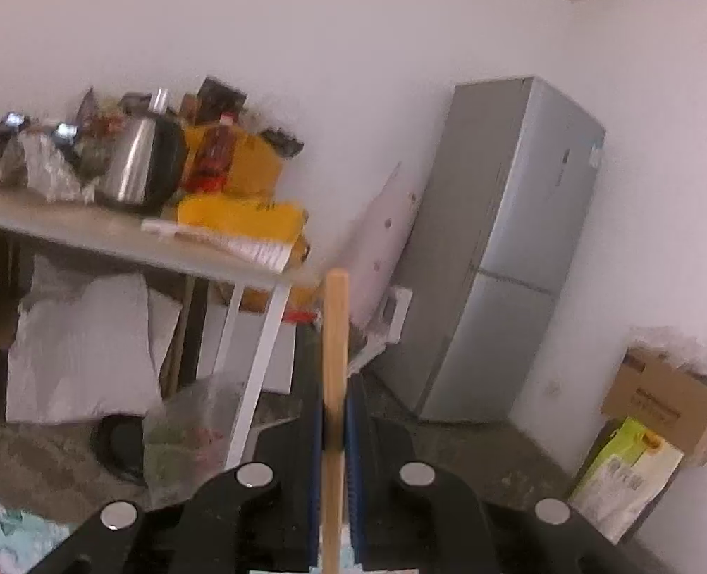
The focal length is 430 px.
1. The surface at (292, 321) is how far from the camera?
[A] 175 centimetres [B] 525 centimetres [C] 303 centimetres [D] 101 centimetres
A
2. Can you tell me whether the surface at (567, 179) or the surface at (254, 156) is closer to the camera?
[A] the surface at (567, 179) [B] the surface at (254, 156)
B
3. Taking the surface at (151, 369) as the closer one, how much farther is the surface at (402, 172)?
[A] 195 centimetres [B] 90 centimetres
B
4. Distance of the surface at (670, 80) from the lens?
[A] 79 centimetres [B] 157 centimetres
B
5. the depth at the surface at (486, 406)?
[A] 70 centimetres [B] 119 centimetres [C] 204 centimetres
C
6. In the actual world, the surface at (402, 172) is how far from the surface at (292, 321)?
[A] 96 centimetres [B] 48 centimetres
A
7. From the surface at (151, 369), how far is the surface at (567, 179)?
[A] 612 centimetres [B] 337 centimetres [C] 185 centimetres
C
